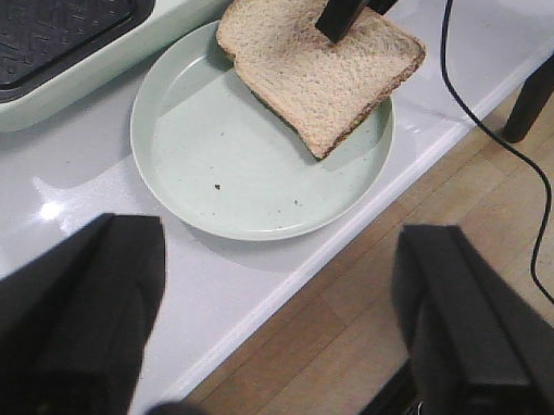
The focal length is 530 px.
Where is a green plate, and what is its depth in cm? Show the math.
Pixel: (216, 158)
Edges: (137, 94), (363, 195)
Apparent size = sqrt((363 - 137)^2 + (195 - 94)^2) = 248 px
Physical size: about 17.6 cm
Depth = focal length * physical size / apparent size = 530 * 17.6 / 248 = 37.6 cm
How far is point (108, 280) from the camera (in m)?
0.09
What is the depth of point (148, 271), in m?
0.10
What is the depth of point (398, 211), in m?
1.17
